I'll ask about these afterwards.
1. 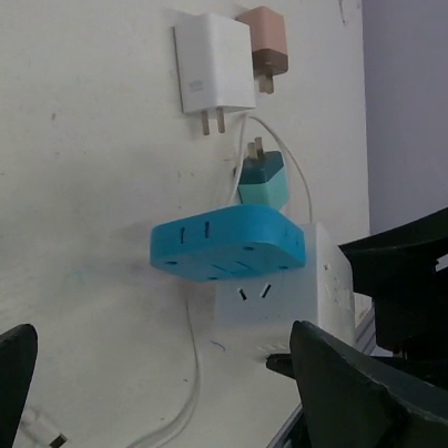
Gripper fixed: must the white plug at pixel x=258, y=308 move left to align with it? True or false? True.
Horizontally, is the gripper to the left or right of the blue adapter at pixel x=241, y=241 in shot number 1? Left.
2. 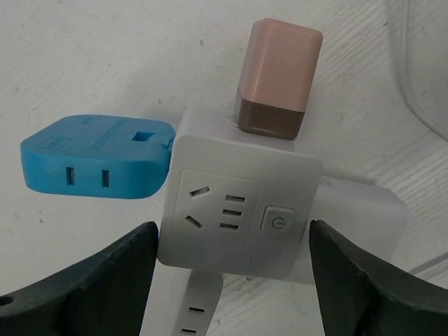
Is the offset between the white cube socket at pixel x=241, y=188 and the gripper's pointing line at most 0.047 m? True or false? True.
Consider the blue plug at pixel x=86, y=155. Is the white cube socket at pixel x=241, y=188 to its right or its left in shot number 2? Right.
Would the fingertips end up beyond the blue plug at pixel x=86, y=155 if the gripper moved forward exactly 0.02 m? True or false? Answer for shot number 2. True.
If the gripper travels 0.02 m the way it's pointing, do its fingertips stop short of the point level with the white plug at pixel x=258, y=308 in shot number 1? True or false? True.
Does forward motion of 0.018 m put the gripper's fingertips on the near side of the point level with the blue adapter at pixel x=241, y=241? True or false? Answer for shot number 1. True.
